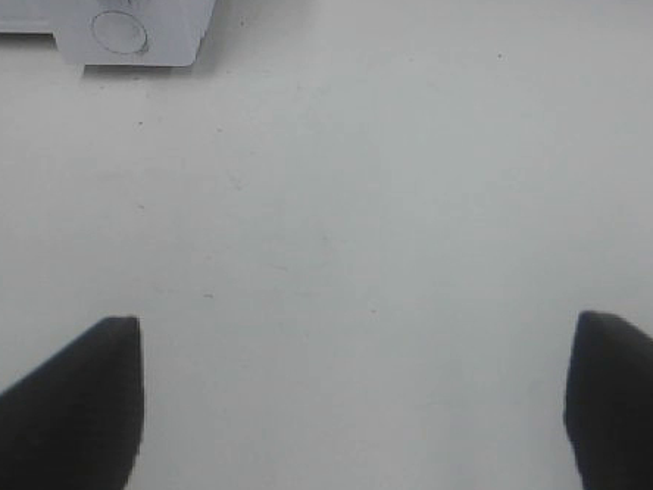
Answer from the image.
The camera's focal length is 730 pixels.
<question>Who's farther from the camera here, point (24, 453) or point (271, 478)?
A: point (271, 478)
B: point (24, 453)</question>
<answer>A</answer>
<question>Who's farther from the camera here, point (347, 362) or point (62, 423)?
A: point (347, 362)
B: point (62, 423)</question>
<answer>A</answer>
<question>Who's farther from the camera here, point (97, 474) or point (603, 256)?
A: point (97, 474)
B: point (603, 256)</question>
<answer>B</answer>
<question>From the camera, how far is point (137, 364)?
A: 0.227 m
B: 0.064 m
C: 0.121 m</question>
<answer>C</answer>
